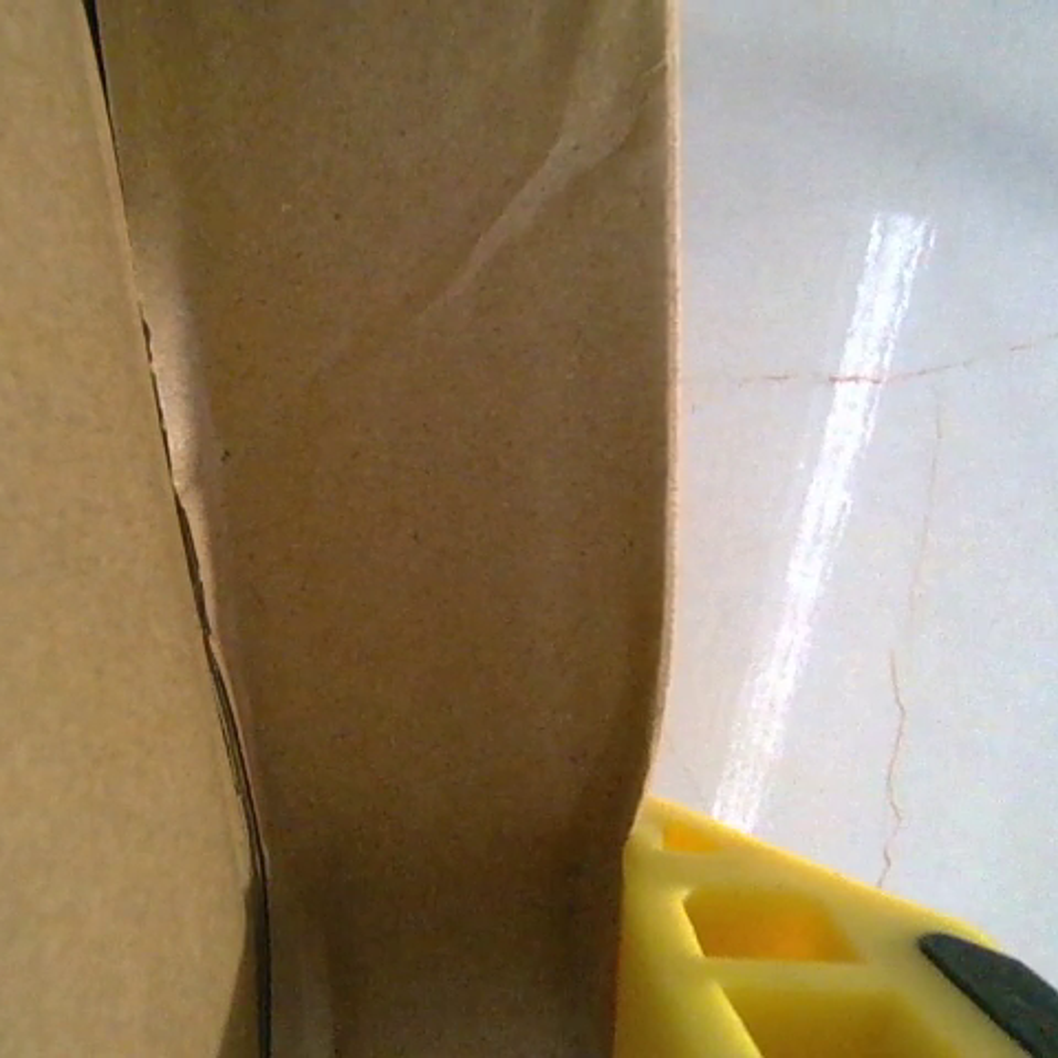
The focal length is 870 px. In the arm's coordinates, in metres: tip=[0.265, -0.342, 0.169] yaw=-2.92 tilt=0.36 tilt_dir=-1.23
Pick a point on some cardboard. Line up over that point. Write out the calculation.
Cardboard: at (397, 219)
Spot straight below the gripper: (421, 850)
Error right in the picture ≈ 0.000 m
Error up in the picture ≈ 0.063 m
Picture right, in the arm's axes = (cos(yaw), sin(yaw)) = (cos(-2.92), sin(-2.92)) = (-0.976, -0.220)
Picture up, in the arm's axes = (-sin(yaw), cos(yaw)) = (0.220, -0.976)
Move = error right * picture right + error up * picture up = 0.000 * (-0.976, -0.220) + 0.063 * (0.220, -0.976) = (0.014, -0.061) m
Target = tip + move = (0.265, -0.342) + (0.014, -0.061) = (0.279, -0.403) m
Length of the move = sqrt(0.014^2 + (-0.061)^2) = 0.063 m
Lined up before moving (within 0.02 m)? 0.063 >= 0.02, so no
